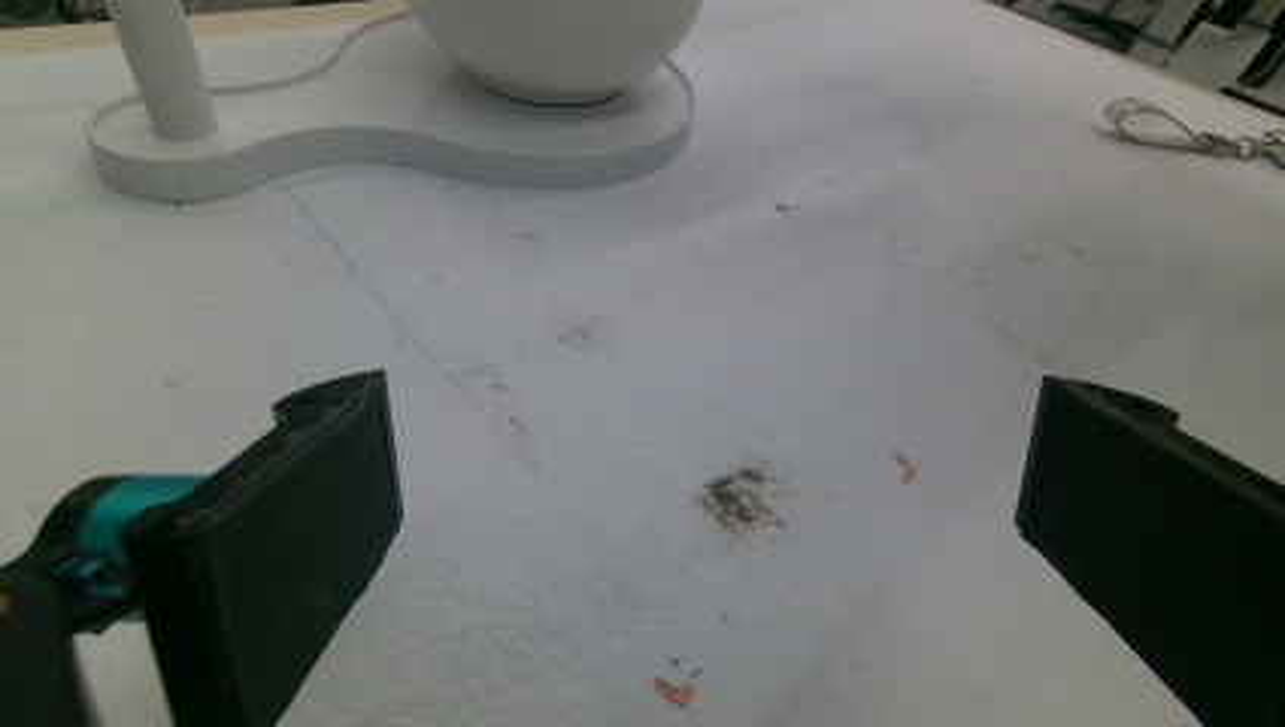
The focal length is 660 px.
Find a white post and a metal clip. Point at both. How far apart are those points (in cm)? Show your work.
White post: pixel (159, 71), depth ≈ 21.8 cm
Metal clip: pixel (1213, 146), depth ≈ 43.6 cm
Difference in the image plane ≈ 54.4 cm
Depth difference = 43.6 - 21.8 = 21.8 cm
Total distance = √(difference in the image plane² + depth difference²) = √(54.4² + 21.8²) = 58.6 cm
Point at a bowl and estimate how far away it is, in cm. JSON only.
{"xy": [556, 46], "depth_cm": 25.5}
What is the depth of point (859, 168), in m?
0.332
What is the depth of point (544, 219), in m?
0.257
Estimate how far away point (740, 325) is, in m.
0.232
